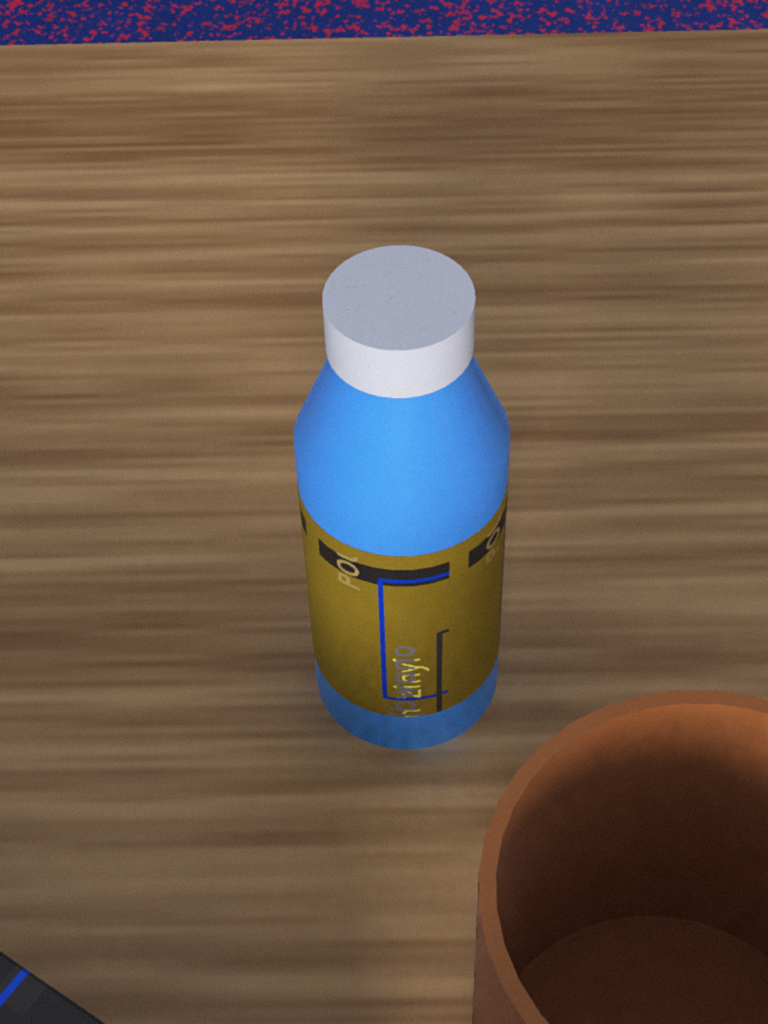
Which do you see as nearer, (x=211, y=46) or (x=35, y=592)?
(x=35, y=592)

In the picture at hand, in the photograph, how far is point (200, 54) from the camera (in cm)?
59.6

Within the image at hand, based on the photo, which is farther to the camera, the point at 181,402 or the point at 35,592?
the point at 181,402

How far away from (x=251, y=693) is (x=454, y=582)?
83 mm

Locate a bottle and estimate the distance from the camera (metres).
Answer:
[403,502], 0.338 metres

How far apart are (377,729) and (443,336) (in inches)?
4.90

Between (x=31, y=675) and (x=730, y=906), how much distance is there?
7.24 inches

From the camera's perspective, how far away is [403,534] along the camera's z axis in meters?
0.34

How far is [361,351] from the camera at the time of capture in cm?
31.7

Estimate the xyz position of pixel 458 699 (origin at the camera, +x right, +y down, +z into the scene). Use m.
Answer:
(0.018, 0.045, 0.398)

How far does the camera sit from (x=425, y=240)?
52.9 centimetres

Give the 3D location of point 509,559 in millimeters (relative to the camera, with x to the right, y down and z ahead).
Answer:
(34, 13, 447)

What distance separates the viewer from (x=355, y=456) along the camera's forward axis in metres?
0.34

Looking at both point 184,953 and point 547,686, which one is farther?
point 547,686

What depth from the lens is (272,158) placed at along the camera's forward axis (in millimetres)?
558

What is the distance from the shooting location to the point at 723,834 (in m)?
0.34

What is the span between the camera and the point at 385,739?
0.41 meters

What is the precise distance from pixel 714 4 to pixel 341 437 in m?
1.53
